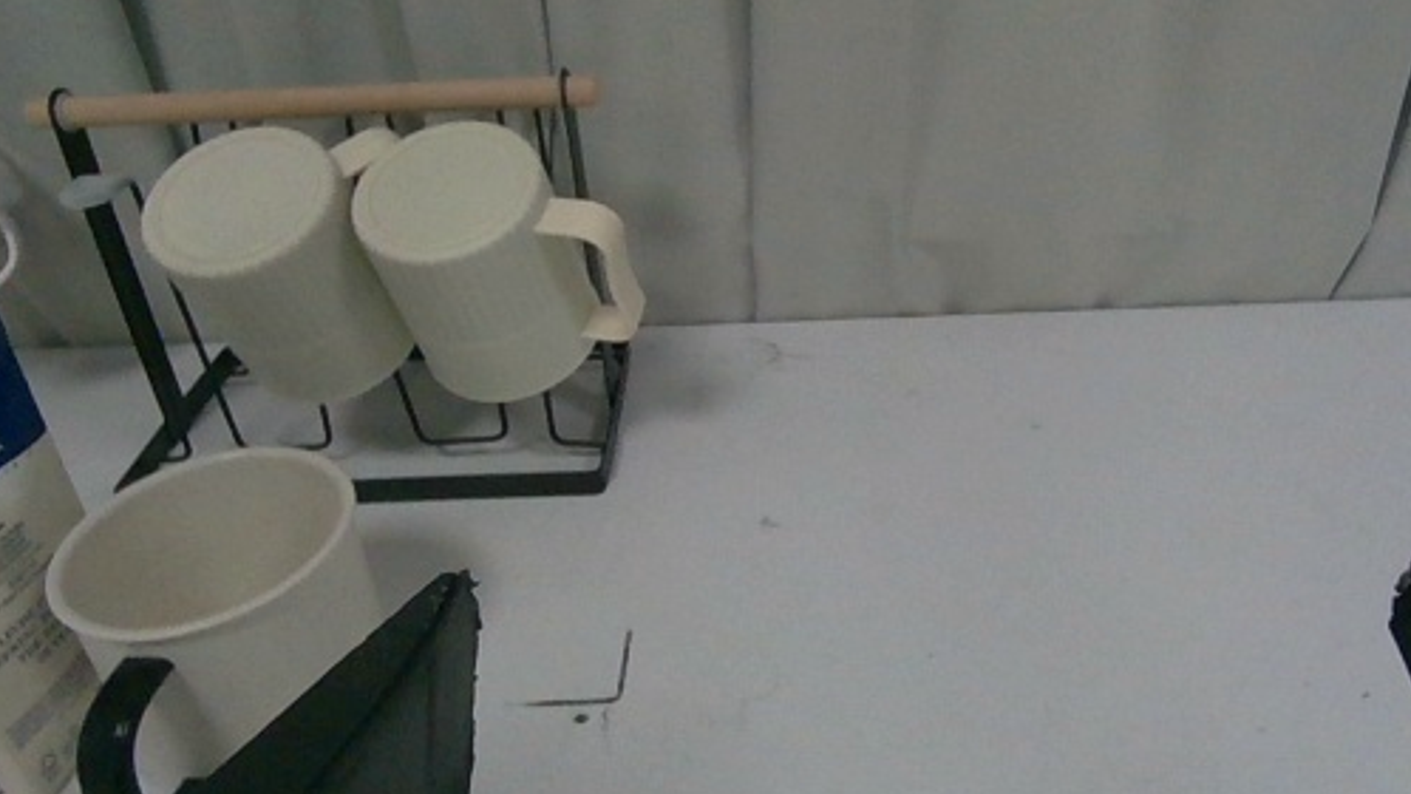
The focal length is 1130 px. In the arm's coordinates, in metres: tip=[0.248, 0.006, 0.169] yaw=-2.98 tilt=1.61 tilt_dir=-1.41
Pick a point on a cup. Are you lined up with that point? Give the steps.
Cup: at (208, 582)
Where the gripper would land if lowered straight down: below the picture
Offset right in the picture ≈ -0.236 m
Offset up in the picture ≈ 0.245 m
Picture right, in the arm's axes = (cos(yaw), sin(yaw)) = (cos(-2.98), sin(-2.98)) = (-0.987, -0.161)
Picture up, in the arm's axes = (-sin(yaw), cos(yaw)) = (0.161, -0.987)
Move = offset right * picture right + offset up * picture up = -0.236 * (-0.987, -0.161) + 0.245 * (0.161, -0.987) = (0.272, -0.204) m
Goal = tip + move = (0.248, 0.006) + (0.272, -0.204) = (0.520, -0.198) m
Length of the move = sqrt(0.272^2 + (-0.204)^2) = 0.340 m
Lined up (within 0.02 m)? 0.340 >= 0.02, so no
